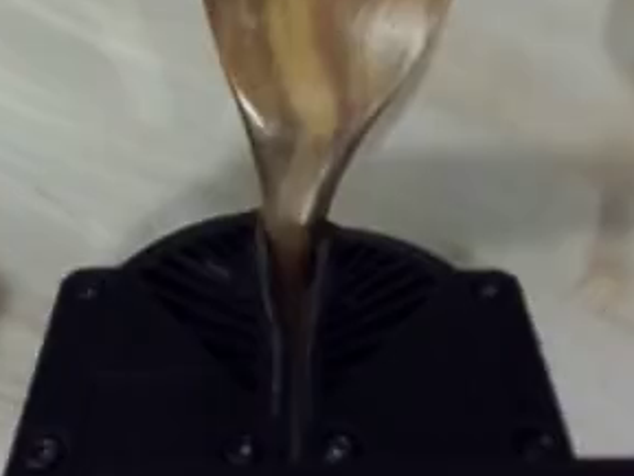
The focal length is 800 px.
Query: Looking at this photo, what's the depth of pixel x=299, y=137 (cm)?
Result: 18.4 centimetres
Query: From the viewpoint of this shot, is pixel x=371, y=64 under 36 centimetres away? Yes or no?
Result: yes
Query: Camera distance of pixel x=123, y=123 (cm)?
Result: 30.1 centimetres
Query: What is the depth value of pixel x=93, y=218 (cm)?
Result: 30.1 centimetres
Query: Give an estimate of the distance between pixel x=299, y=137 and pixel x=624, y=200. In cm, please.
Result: 17.5 centimetres
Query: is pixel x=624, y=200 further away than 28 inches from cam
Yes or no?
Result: no
